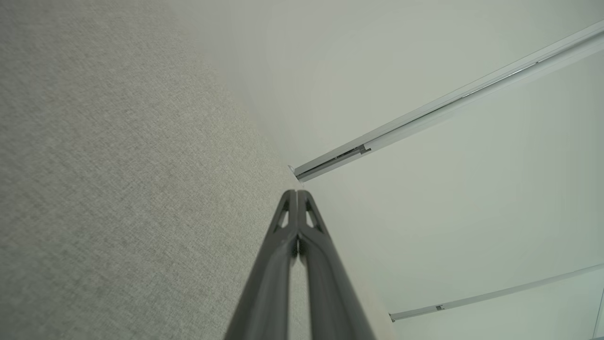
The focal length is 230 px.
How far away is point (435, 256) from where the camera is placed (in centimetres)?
101.4

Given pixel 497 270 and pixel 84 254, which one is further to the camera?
pixel 497 270

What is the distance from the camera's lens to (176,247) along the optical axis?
0.167 m

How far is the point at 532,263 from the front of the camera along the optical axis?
1.004 metres

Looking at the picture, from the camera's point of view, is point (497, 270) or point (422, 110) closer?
point (422, 110)

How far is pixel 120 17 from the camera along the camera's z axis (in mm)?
223

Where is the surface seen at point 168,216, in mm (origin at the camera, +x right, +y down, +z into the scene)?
(-100, 28, 172)

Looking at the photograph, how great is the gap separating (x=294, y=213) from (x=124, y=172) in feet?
0.461

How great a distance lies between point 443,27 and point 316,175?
1.850 feet

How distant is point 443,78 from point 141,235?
78.0cm

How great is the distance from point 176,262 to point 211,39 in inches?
26.87

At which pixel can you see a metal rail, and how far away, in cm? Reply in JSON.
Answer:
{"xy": [448, 99], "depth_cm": 67.9}

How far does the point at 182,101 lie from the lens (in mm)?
245

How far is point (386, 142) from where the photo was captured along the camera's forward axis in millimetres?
763

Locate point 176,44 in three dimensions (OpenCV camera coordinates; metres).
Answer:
(-0.163, -0.175, 0.293)

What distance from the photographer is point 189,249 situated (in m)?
0.175

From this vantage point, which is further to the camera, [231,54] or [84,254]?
[231,54]

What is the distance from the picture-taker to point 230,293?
0.624 feet
